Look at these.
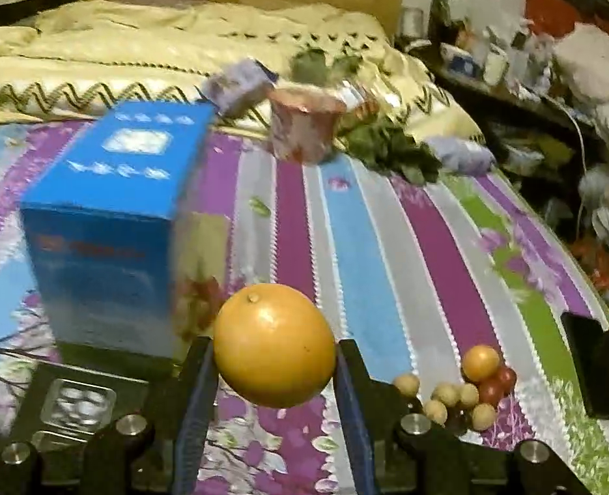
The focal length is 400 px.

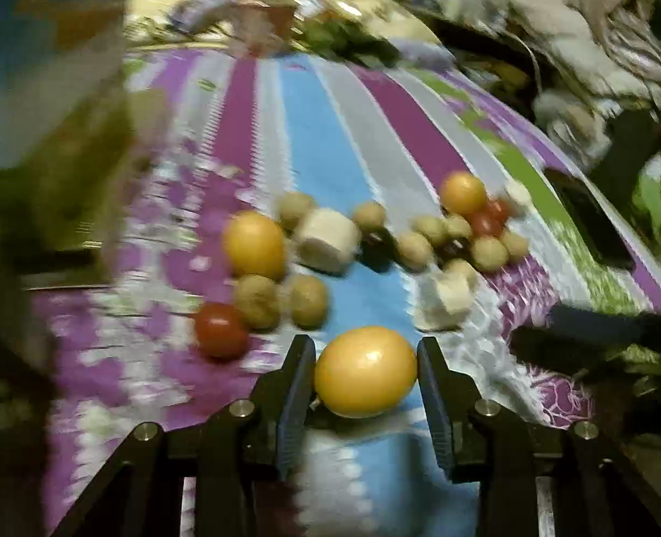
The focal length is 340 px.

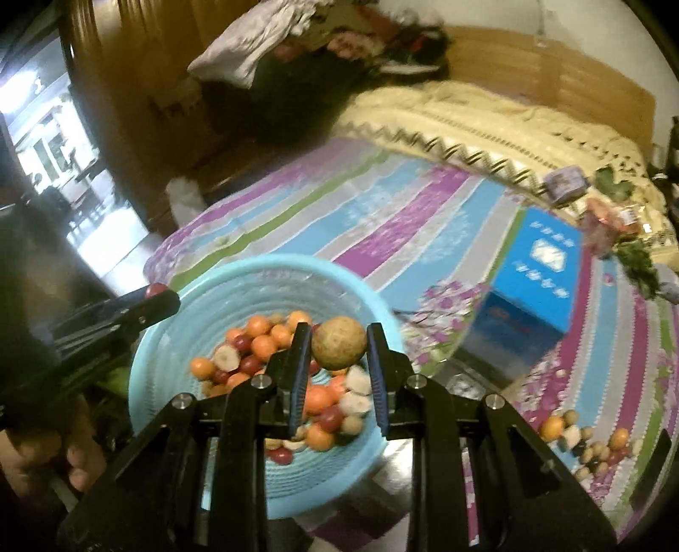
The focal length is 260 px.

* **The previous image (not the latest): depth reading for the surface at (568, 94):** 98.5 centimetres.
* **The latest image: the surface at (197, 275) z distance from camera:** 51.1 centimetres.
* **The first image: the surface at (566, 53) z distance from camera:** 122.6 centimetres.
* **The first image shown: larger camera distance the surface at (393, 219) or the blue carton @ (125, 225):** The surface at (393, 219).
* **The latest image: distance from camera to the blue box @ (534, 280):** 18.1 centimetres.
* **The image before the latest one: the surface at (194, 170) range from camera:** 24.0 centimetres.
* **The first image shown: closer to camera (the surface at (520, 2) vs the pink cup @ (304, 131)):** The pink cup @ (304, 131).
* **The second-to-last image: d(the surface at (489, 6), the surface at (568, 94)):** 55.2 centimetres.
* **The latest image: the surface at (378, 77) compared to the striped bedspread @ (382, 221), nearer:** The striped bedspread @ (382, 221).
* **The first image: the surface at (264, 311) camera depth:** 10.5 centimetres.
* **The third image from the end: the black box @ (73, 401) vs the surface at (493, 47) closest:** The black box @ (73, 401).
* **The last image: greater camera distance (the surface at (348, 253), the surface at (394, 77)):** The surface at (394, 77).
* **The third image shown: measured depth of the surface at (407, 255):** 48.2 centimetres.
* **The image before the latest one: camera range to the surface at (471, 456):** 6.3 centimetres.
